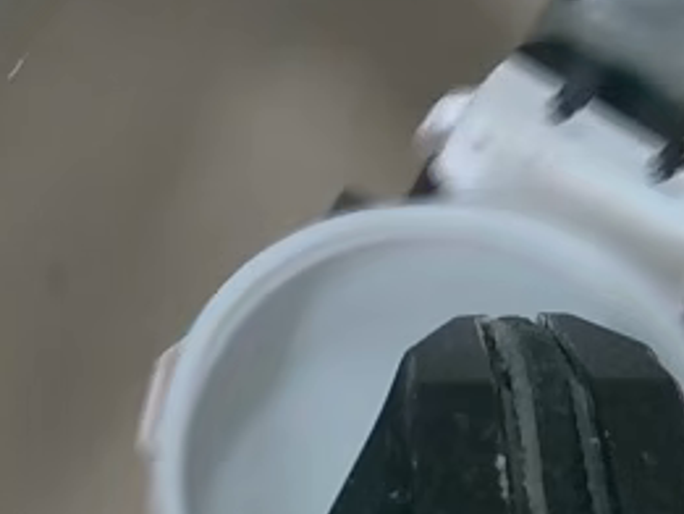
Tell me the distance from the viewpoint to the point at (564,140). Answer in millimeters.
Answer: Around 185 mm.
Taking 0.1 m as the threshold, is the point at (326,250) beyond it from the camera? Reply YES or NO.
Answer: YES.
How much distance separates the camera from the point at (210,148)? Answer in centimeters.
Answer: Around 28.8 cm.
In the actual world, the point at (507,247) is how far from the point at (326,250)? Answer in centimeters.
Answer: Around 2.5 cm.
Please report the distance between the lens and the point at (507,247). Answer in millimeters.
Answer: Around 130 mm.
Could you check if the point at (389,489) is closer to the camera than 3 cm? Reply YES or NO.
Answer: NO.
